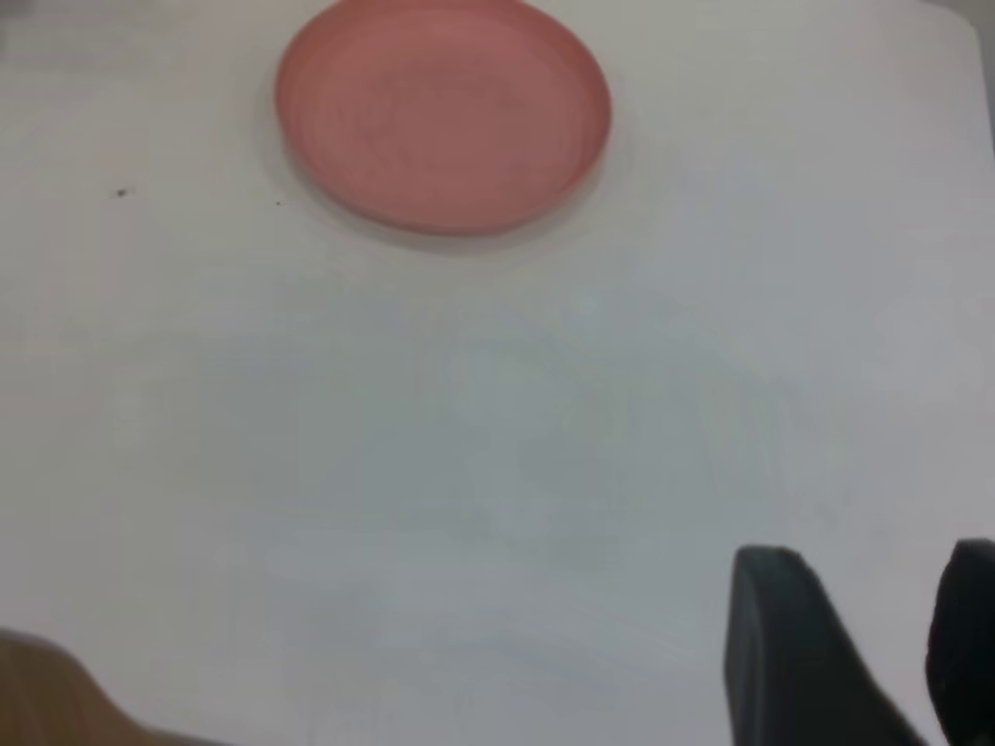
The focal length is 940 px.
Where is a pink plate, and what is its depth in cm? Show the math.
Position in the image: (443, 117)
Opposite edges: (277, 117), (611, 117)
Span in pixels = 611 − 277 = 334 px
Physical span ≈ 20.4 cm
Distance = focal length × physical span / span in pixels = 940 × 20.4 / 334 = 57.4 cm
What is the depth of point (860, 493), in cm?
48.4
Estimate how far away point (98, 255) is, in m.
0.52
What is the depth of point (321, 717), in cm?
40.5
